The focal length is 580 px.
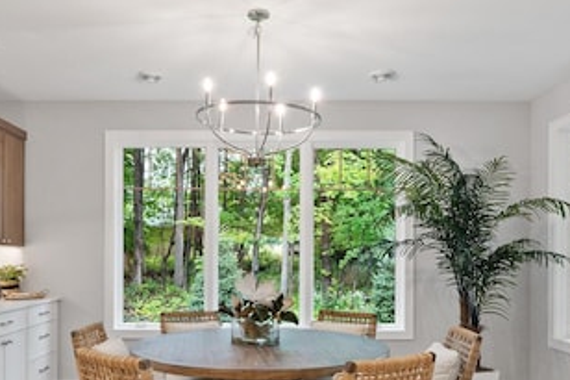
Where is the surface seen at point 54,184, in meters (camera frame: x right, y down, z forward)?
(-2.08, -0.04, 5.19)

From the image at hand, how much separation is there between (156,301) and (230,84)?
6.68ft

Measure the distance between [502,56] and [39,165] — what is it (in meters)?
3.88

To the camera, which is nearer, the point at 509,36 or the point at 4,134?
the point at 509,36

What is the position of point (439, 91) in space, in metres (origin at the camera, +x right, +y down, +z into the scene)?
(1.28, -0.79, 5.08)

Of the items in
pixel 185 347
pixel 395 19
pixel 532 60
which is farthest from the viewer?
pixel 532 60

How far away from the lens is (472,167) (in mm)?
5337

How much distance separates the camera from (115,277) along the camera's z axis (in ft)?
16.7

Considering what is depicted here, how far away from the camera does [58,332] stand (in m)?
4.99

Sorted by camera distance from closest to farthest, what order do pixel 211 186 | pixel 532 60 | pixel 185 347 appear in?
pixel 185 347
pixel 532 60
pixel 211 186

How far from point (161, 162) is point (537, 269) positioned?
345 cm

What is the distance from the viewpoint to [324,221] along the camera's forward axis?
5.31 metres

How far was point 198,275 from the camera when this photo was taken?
5.22m

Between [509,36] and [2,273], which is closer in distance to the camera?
[509,36]

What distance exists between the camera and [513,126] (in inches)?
213

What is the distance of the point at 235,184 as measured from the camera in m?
5.39

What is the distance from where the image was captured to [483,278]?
457 cm

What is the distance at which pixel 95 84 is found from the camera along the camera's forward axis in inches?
188

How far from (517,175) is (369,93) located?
1.54 m

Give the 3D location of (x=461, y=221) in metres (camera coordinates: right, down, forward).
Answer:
(1.37, 0.26, 4.61)

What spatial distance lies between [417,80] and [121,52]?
7.41ft

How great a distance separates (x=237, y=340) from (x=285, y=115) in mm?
2632

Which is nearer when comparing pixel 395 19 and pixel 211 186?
pixel 395 19
